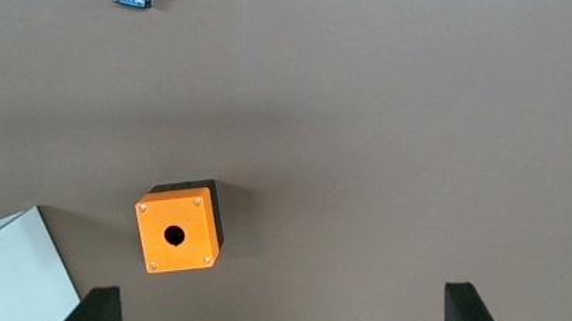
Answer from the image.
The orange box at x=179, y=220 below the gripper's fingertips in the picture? No.
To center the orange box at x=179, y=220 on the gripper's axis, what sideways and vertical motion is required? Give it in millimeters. You'd move 131 millimeters to the left and 118 millimeters down.
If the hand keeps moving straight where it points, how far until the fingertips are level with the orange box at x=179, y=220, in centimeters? It's 39.6 centimeters.
